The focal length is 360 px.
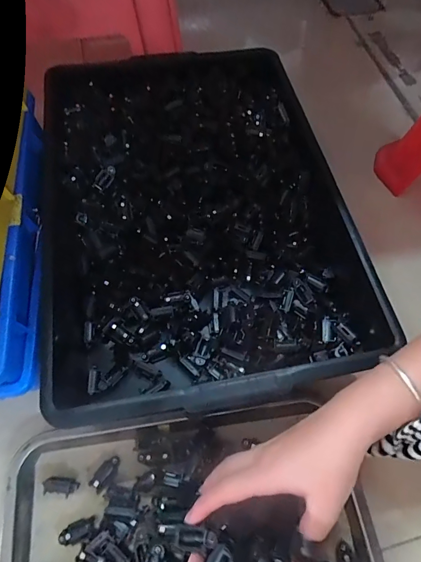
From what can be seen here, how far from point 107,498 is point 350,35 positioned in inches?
34.51

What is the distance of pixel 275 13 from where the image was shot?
991 millimetres

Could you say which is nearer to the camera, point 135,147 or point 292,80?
point 135,147

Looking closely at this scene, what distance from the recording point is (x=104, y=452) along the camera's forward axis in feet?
1.259

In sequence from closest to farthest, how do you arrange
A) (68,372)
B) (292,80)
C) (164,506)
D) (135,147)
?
(164,506) < (68,372) < (135,147) < (292,80)

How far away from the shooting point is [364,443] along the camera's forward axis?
0.844ft

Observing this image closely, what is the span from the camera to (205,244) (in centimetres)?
47.4

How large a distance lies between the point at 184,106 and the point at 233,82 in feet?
0.270

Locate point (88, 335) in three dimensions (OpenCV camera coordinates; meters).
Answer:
(-0.143, 0.064, 0.421)

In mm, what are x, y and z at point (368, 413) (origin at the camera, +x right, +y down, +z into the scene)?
(116, 97, 263)

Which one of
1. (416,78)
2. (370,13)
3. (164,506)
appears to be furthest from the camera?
(370,13)

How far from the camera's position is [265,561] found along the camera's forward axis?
0.296m

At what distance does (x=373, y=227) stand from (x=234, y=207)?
24.6 cm

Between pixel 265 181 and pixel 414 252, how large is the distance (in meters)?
0.261

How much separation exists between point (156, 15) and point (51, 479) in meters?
0.626

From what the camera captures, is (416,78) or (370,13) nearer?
(416,78)

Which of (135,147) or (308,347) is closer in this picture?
(308,347)

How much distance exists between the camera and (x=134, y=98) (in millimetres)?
510

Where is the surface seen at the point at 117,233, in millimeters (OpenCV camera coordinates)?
(-119, -61, 460)

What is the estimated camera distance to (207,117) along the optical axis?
0.472 meters

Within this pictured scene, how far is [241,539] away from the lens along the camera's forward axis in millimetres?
302

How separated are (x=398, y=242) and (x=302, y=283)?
0.219m

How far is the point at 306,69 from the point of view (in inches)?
33.95
